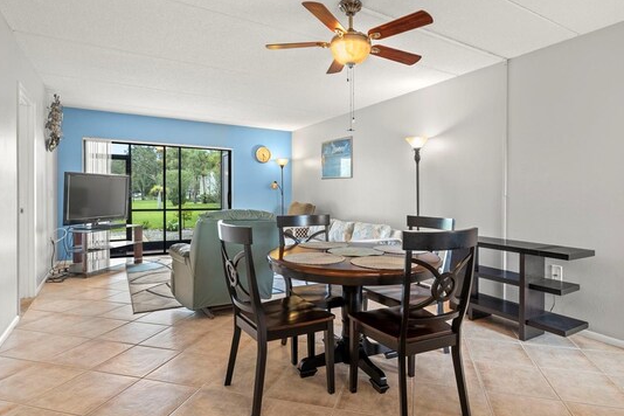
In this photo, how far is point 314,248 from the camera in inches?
100

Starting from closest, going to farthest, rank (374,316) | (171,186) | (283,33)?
(374,316), (283,33), (171,186)

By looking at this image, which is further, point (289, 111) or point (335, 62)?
point (289, 111)

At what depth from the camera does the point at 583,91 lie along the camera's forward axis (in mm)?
2920

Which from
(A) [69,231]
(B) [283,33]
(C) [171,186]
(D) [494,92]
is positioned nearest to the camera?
(B) [283,33]

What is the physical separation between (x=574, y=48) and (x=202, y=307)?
149 inches

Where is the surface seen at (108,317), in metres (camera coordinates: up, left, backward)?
(-0.97, 1.82, -3.43)

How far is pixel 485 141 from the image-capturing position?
3.73m

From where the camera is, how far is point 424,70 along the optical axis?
385 cm

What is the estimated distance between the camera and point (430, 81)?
165 inches

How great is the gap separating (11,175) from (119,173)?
3.63 metres

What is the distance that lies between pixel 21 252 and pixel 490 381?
14.6 ft

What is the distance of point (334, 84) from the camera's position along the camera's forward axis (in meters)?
4.44

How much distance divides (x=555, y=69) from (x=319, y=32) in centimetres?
202

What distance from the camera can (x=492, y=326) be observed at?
3152mm

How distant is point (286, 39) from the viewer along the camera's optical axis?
3.14 meters

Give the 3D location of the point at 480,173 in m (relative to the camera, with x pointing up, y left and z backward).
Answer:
(0.35, -1.73, -3.79)

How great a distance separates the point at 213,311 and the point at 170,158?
4133mm

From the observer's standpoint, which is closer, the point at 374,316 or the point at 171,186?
the point at 374,316

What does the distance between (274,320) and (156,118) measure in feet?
18.1

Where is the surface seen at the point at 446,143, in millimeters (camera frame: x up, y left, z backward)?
(730, -1521, -4175)

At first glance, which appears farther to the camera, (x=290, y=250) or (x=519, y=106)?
(x=519, y=106)

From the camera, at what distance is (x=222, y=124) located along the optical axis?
7.02 metres
